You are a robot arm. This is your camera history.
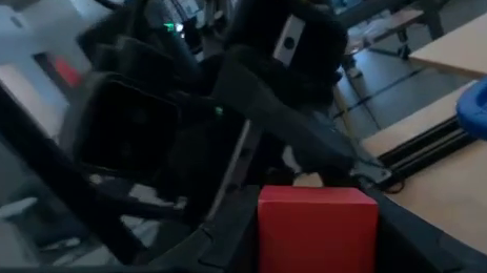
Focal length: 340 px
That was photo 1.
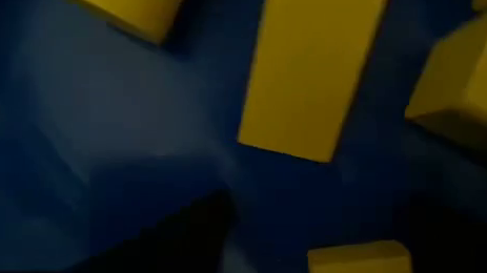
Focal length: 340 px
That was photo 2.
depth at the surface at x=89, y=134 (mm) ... 106
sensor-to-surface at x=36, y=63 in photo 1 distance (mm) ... 3478
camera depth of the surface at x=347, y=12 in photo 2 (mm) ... 77
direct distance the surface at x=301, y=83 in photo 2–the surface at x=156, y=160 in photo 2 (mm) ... 50
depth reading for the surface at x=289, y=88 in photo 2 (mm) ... 85
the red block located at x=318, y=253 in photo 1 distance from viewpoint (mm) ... 82
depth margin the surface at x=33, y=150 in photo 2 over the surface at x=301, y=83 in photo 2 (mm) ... 23
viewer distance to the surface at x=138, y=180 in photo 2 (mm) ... 104
